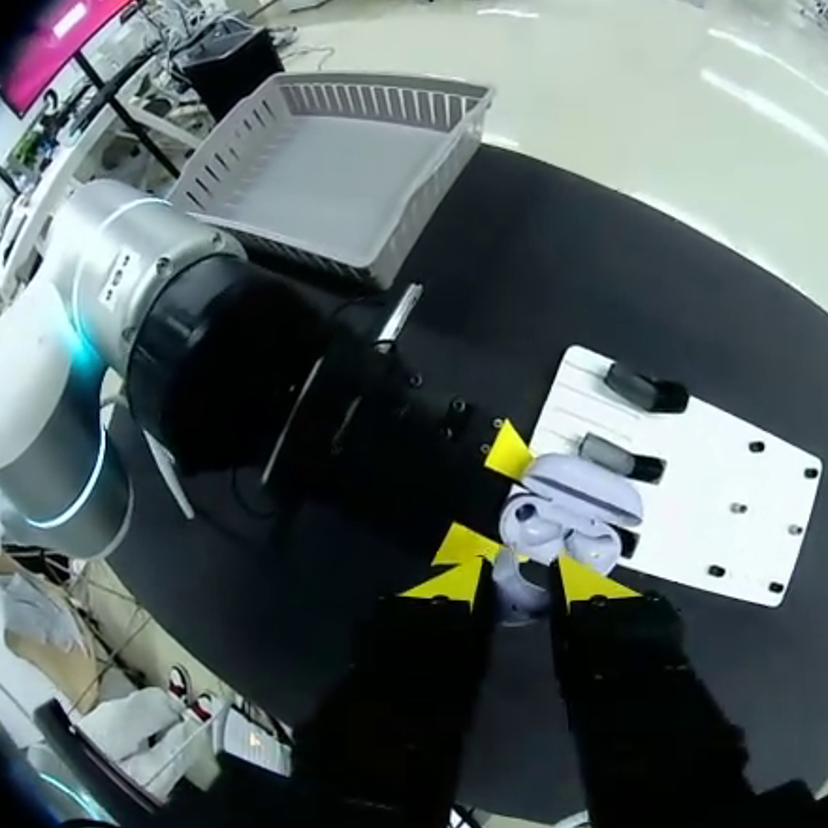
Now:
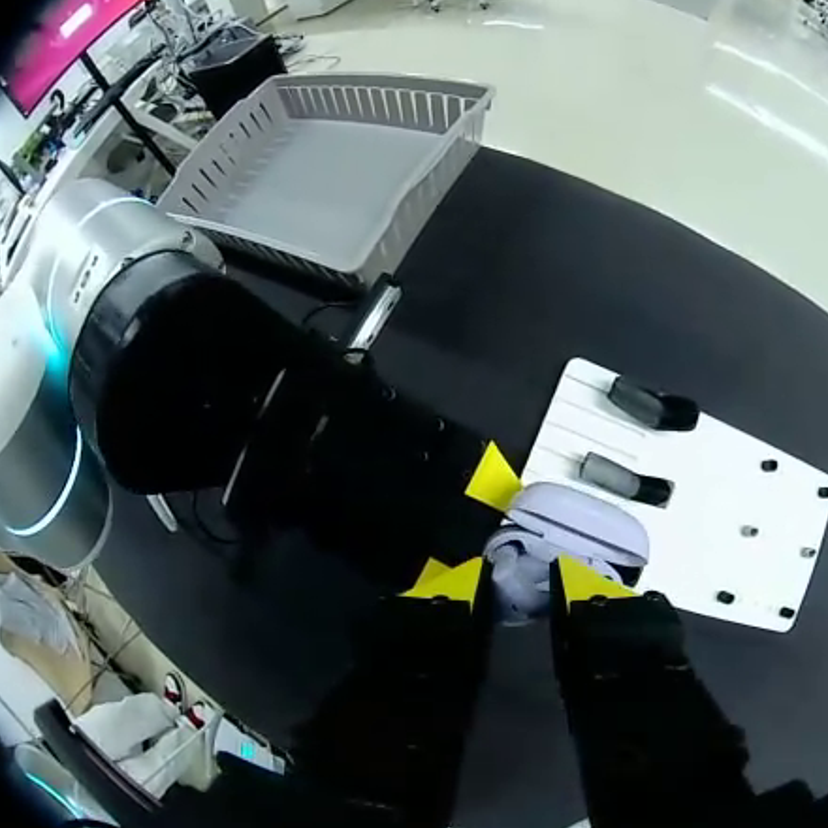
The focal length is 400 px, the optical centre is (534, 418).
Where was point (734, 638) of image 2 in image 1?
[725, 611]
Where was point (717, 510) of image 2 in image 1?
[708, 488]
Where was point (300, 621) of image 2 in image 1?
[315, 600]
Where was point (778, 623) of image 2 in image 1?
[767, 598]
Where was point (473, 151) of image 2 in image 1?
[474, 149]
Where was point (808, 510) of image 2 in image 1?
[795, 490]
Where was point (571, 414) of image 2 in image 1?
[570, 398]
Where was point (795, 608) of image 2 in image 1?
[783, 584]
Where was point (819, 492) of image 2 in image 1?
[805, 473]
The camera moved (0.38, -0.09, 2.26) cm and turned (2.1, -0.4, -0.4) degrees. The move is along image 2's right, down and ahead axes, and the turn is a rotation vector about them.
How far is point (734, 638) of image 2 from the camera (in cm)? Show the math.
Match in image 1: (725, 611)
Lens distortion: too large to triangulate
Estimated depth: about 27.9 cm
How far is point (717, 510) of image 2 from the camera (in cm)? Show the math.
Match in image 1: (708, 488)
Lens distortion: too large to triangulate
Estimated depth: about 29.5 cm
